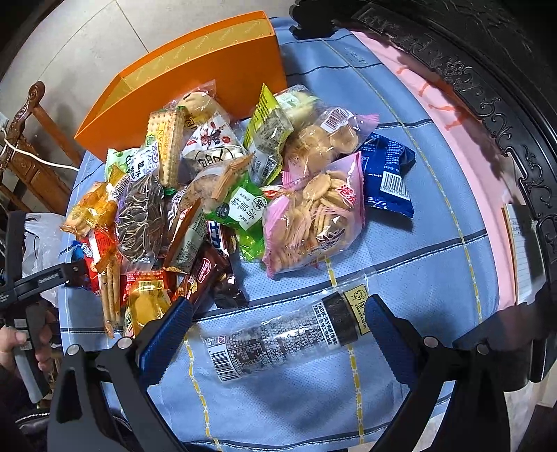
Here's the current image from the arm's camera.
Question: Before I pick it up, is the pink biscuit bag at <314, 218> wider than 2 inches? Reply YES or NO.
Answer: YES.

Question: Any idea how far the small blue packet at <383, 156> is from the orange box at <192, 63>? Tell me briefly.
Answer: Roughly 8.6 inches in a straight line.

